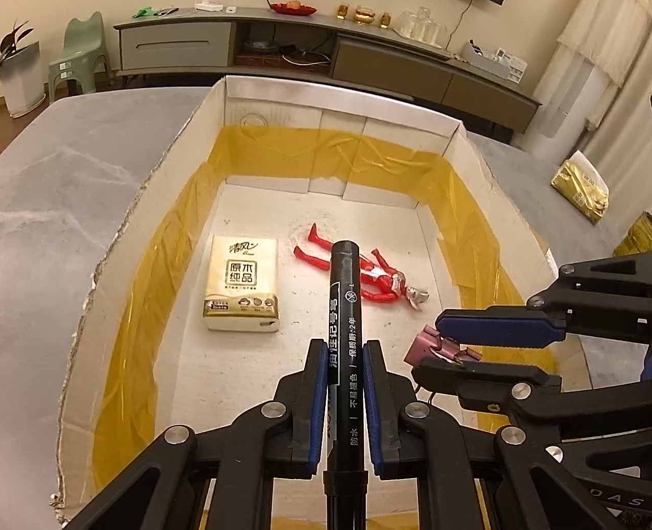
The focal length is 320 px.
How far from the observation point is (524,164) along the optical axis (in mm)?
530

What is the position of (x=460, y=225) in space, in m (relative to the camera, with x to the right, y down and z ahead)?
(0.118, -0.035, 0.260)

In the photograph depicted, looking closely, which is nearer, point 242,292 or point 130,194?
point 242,292

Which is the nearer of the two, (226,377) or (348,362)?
(348,362)

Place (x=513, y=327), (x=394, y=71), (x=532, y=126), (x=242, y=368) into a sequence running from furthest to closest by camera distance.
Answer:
(x=532, y=126)
(x=394, y=71)
(x=242, y=368)
(x=513, y=327)

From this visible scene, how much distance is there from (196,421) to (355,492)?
134 millimetres

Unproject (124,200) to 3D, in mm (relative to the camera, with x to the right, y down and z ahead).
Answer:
(-216, -69, 283)

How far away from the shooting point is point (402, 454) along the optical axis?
6.7 cm

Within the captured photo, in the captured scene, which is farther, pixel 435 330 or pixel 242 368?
pixel 242 368

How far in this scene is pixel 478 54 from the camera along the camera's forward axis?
51.83 inches

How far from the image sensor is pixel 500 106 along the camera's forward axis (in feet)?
4.452

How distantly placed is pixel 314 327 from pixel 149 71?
1648mm

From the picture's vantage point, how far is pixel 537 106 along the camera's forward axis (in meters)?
1.322

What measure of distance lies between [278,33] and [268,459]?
1.861 meters

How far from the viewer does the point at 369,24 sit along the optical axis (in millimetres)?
1312

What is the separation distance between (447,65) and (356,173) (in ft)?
4.549

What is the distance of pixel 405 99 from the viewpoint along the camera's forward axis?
140.3cm

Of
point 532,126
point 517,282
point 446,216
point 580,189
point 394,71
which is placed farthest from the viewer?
point 532,126

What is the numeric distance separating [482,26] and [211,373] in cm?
205.3

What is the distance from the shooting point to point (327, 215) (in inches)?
12.45

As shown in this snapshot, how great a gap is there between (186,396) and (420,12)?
71.07 inches

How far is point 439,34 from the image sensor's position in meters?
1.324

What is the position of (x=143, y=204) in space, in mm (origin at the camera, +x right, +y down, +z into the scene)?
(-89, -29, 133)
